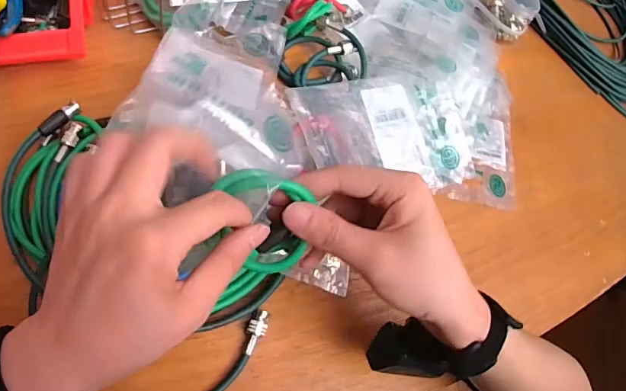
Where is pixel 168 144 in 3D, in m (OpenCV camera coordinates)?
(-0.068, -0.024, 0.214)

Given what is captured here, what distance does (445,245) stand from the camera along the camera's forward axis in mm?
270

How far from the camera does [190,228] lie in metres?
0.205

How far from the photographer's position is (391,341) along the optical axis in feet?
1.057

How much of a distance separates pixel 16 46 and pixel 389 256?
354 mm

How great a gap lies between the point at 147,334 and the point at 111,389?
146 mm

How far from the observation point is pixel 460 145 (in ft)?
1.466

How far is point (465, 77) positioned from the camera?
1.538 feet

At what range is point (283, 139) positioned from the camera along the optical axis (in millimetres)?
282

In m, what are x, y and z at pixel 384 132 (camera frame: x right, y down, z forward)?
(0.066, -0.055, 0.423)

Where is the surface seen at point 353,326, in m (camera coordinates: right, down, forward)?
(0.038, 0.105, 0.374)

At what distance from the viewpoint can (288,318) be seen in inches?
14.24

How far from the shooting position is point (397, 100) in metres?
0.436

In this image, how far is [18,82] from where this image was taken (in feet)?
1.220
